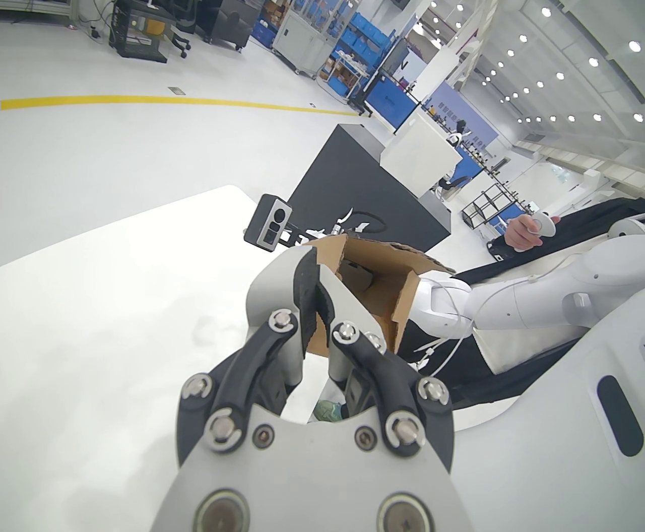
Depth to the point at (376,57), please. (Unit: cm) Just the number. 524.8
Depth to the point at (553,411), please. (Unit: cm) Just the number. 22.0
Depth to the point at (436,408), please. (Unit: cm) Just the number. 6.8
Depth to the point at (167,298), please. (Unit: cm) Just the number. 48.3
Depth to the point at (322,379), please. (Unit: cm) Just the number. 57.1
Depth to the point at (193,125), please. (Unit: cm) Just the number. 198.2
